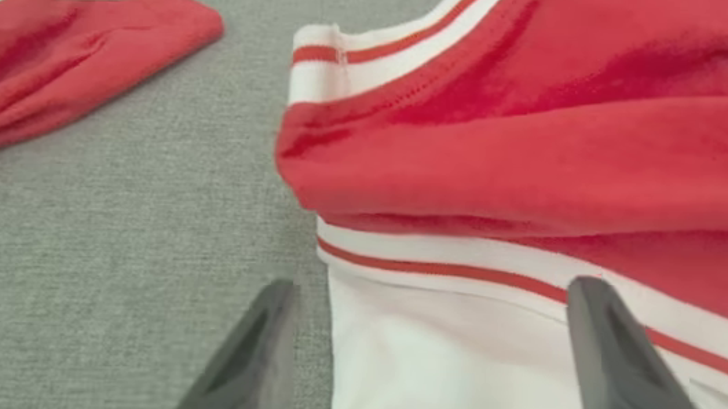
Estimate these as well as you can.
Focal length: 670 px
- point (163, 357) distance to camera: 17 cm
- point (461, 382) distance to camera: 15 cm
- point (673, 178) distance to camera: 16 cm
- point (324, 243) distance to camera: 18 cm
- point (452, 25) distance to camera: 19 cm
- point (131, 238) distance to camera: 20 cm
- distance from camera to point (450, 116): 18 cm
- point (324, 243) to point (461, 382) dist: 6 cm
